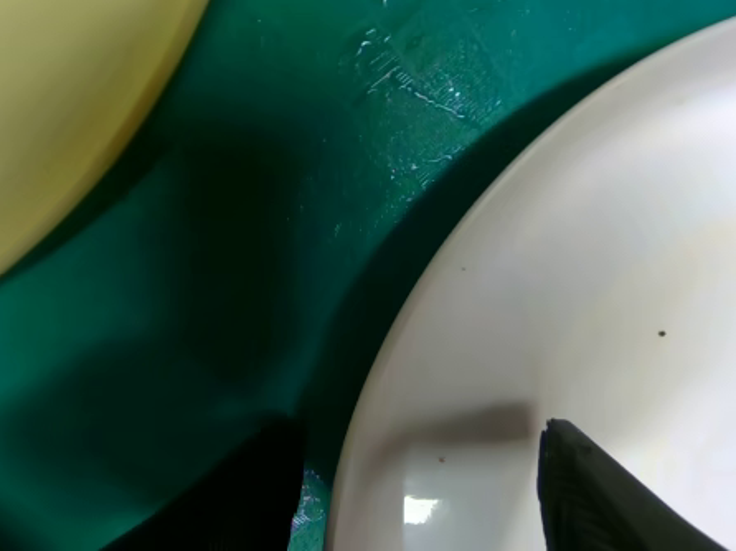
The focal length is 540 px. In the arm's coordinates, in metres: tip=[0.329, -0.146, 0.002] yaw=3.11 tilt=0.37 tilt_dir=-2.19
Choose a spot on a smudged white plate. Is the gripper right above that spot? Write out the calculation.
Smudged white plate: at (713, 215)
Spot straight below the gripper: (415, 443)
Error right in the image: about 0.059 m
Error up in the image: about 0.040 m
Image right, in the arm's axes = (cos(yaw), sin(yaw)) = (cos(3.11), sin(3.11)) = (-1.000, 0.032)
Image up, in the arm's axes = (-sin(yaw), cos(yaw)) = (-0.032, -1.000)
Move = error right * image right + error up * image up = 0.059 * (-1.000, 0.032) + 0.040 * (-0.032, -1.000) = (-0.060, -0.038) m
Target = tip + move = (0.329, -0.146) + (-0.060, -0.038) = (0.269, -0.184) m
Length of the move = sqrt((-0.060)^2 + (-0.038)^2) = 0.071 m
Lined up (within 0.02 m)? 0.071 >= 0.02, so no
